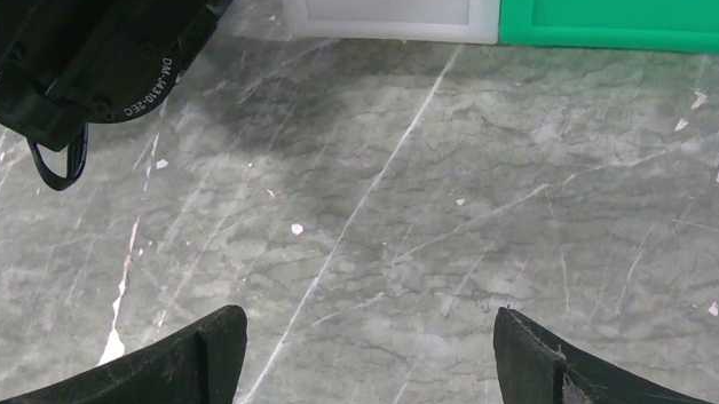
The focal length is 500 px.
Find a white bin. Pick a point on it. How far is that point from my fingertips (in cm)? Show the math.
Where the fingertips would meet: at (368, 321), depth ≈ 14.9 cm
White bin: at (437, 14), depth ≈ 25.5 cm
Ahead = object depth - fingertip depth = 25.5 - 14.9 = 10.6 cm
Right of the fingertips ≈ 3.1 cm
Down from the fingertips ≈ -14.5 cm
Straight-line distance = sqrt(ahead^2 + right^2 + down^2) = sqrt(10.6^2 + 3.1^2 + (-14.5)^2) = 18.2 cm
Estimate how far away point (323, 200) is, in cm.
29.7
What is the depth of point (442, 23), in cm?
25.7
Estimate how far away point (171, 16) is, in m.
0.16
